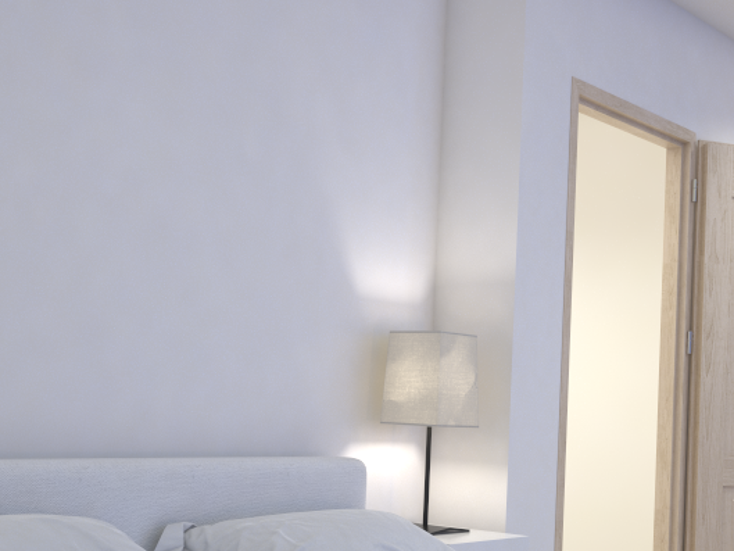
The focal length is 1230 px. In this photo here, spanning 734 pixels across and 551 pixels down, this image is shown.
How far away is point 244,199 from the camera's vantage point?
129 inches

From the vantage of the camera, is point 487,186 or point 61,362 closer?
point 61,362

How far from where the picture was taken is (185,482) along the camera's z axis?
9.38 feet

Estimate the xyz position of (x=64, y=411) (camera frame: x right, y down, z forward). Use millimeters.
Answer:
(-697, 313, 2806)

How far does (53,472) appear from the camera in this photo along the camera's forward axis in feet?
8.45

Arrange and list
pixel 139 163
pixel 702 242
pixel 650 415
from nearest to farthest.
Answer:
pixel 139 163 → pixel 702 242 → pixel 650 415

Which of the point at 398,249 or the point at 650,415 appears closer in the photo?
the point at 398,249

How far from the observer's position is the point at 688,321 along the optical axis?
4684 mm

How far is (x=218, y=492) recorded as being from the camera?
2.94 metres

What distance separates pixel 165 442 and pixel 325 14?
133 cm

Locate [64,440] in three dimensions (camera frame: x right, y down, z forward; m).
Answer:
(-0.70, 0.38, 2.80)

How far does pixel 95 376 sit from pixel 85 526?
0.59m

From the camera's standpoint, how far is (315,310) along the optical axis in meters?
3.49

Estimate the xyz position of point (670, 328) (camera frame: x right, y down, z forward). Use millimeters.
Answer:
(1151, 201, 4668)

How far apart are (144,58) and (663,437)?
258 centimetres

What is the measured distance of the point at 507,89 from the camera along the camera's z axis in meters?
3.85

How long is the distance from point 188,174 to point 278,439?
0.77 metres

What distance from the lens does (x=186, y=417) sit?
3.10 metres

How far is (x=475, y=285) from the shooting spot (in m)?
3.84

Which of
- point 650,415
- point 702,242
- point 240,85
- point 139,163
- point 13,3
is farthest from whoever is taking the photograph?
point 650,415

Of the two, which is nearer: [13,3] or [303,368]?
[13,3]

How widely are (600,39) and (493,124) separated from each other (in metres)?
0.61

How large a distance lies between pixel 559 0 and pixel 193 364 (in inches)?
69.5
